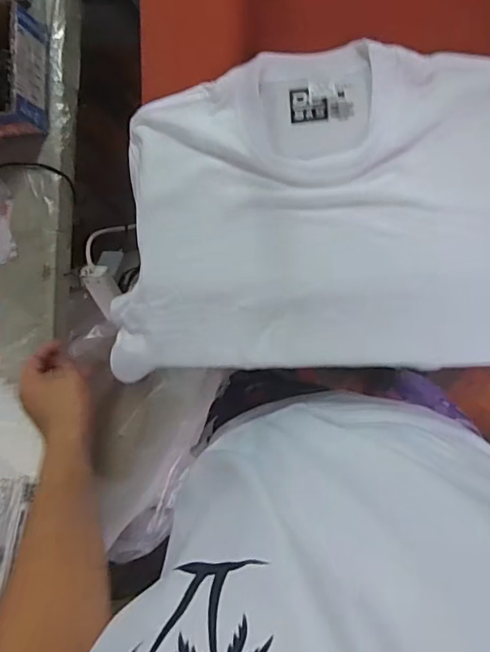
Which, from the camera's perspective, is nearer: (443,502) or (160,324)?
(443,502)

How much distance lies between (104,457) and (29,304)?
1.391 feet

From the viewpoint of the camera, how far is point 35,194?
0.669 metres

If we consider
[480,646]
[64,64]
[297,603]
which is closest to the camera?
[480,646]

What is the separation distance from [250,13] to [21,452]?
2.045 ft

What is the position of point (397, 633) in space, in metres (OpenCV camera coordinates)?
(0.062, 0.119, 0.215)

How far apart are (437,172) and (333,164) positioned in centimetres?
9.9

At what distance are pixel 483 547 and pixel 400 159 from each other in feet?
1.090

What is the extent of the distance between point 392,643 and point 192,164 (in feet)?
1.348

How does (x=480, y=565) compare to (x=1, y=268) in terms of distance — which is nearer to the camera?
(x=480, y=565)

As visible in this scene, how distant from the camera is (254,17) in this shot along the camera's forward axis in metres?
0.475

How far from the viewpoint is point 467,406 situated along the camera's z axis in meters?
1.350

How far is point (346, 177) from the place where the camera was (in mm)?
457

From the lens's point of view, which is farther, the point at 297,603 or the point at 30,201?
the point at 30,201

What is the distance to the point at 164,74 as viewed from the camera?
1.594 feet

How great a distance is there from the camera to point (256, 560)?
269mm

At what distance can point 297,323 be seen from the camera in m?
0.497

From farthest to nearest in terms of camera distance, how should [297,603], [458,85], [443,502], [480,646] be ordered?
[458,85] → [443,502] → [297,603] → [480,646]

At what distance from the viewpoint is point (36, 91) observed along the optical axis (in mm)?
636

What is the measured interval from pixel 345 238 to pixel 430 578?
312 millimetres

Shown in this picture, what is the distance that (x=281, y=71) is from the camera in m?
0.453

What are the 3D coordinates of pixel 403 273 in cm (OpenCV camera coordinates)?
(15.9, -5.5, 47.7)

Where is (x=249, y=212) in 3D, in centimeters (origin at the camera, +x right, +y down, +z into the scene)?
(0.5, -11.6, 47.6)
